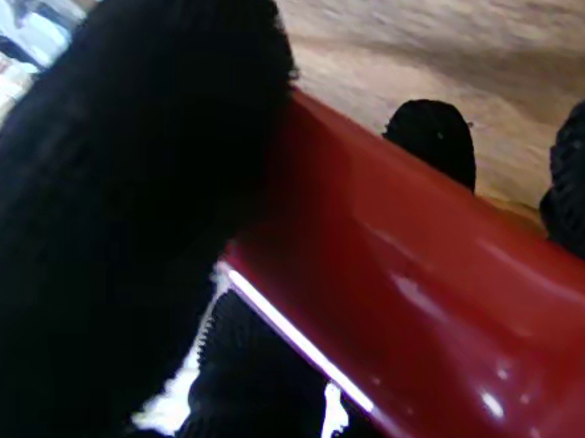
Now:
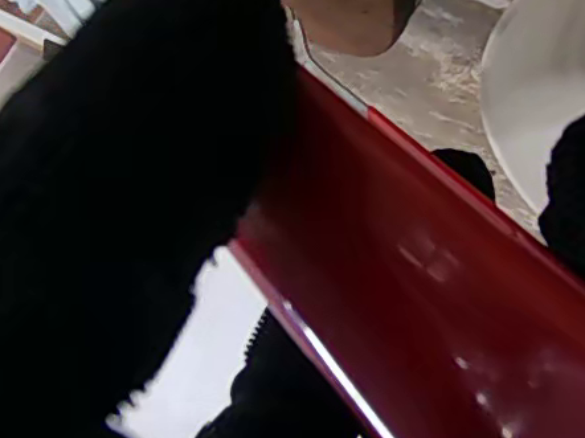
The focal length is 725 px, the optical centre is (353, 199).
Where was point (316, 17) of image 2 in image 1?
hidden
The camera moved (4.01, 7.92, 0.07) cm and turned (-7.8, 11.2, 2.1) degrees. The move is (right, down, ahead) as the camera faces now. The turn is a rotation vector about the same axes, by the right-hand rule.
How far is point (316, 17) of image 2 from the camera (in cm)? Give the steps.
In image 1: hidden, so can't triangulate
Depth ~ 27.1 cm
